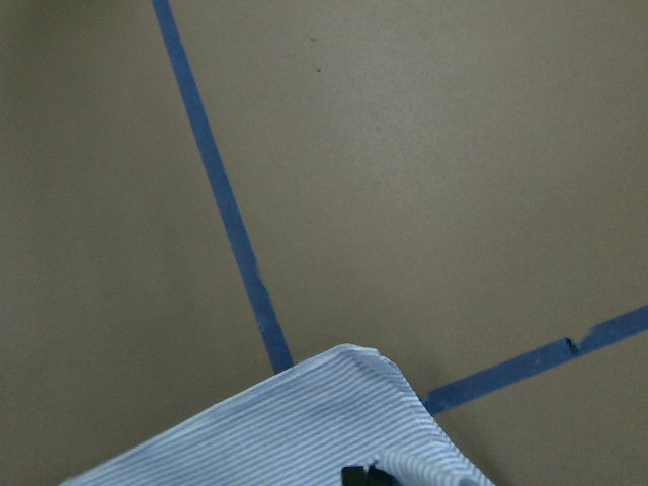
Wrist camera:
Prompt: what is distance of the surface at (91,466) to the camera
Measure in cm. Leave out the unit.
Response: 21.4

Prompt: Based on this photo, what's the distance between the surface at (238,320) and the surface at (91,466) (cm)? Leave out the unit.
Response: 9.3

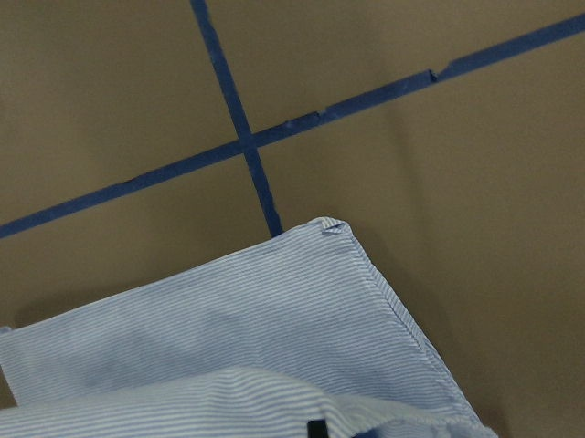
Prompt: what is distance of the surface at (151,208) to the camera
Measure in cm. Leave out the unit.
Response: 30.4

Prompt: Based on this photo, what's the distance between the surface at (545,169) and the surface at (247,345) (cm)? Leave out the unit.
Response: 22.1

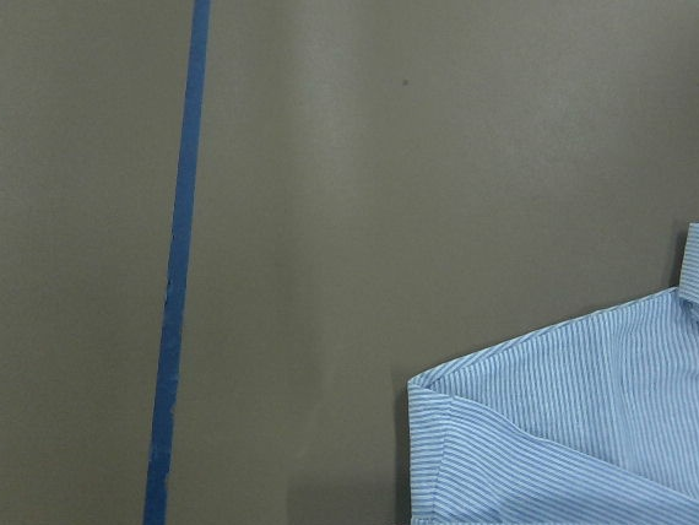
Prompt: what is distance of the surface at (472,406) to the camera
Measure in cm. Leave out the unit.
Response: 25.8

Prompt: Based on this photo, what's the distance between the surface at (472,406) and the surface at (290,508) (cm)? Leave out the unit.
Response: 9.5

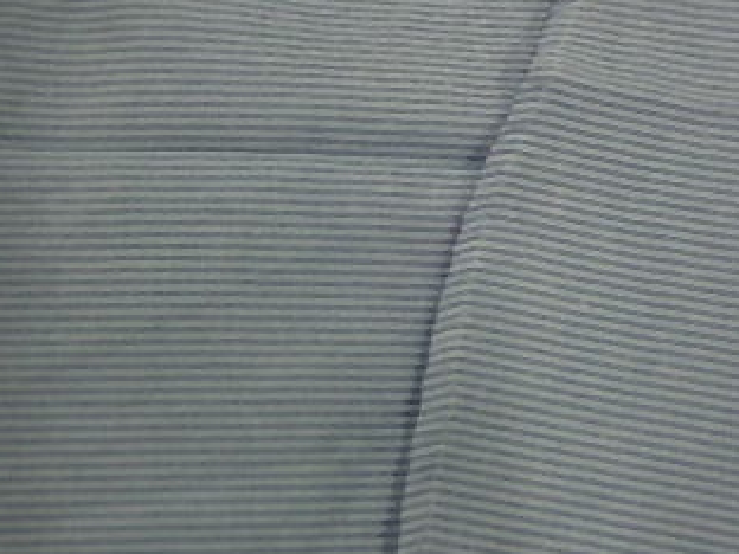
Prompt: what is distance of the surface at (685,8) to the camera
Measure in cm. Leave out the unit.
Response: 27.3

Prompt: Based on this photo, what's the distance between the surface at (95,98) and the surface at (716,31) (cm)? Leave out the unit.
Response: 15.4

